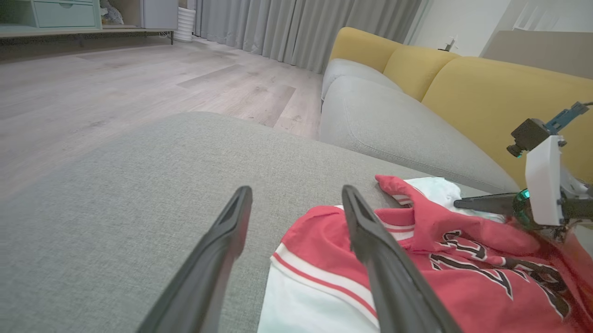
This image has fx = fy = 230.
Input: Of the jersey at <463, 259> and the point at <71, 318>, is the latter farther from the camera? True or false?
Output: false
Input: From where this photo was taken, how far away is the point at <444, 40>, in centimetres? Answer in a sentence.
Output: The point at <444, 40> has a depth from the camera of 203.2 centimetres.
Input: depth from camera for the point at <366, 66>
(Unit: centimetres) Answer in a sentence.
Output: Along the camera's viewing axis, the point at <366, 66> is 236.6 centimetres out.
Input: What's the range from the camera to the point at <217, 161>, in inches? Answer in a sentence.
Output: The z-distance from the camera to the point at <217, 161> is 11.1 inches.
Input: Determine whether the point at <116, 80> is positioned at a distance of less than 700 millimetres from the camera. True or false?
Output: false
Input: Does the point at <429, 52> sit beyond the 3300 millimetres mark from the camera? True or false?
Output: false
